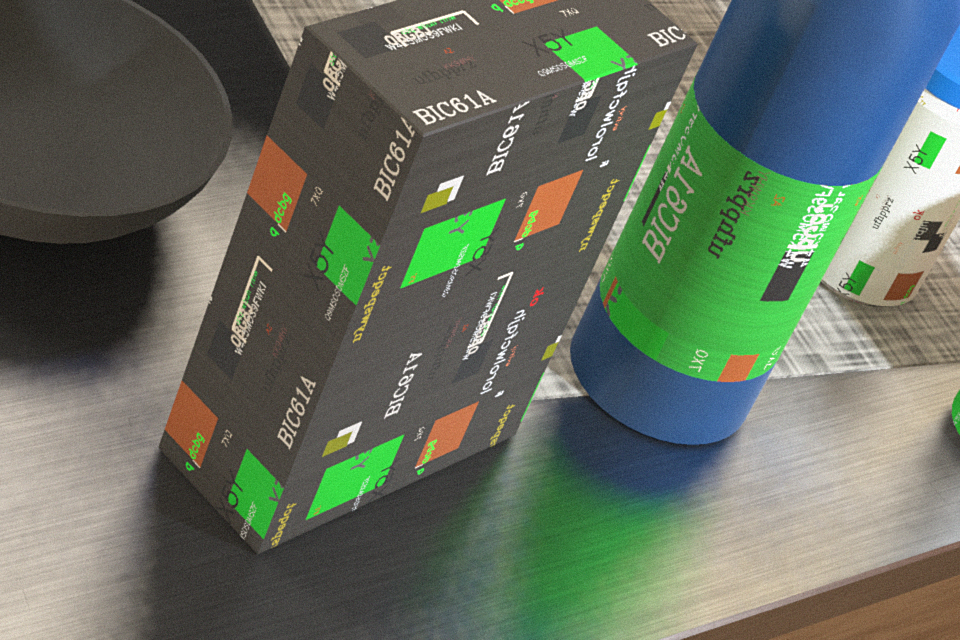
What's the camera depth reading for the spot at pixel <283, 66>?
51.4 inches.
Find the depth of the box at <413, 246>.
38.2 inches.
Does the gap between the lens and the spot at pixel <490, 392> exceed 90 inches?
Nope.
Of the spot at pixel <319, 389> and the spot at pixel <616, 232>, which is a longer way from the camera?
The spot at pixel <616, 232>.
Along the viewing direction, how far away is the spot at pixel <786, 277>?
44.4 inches.
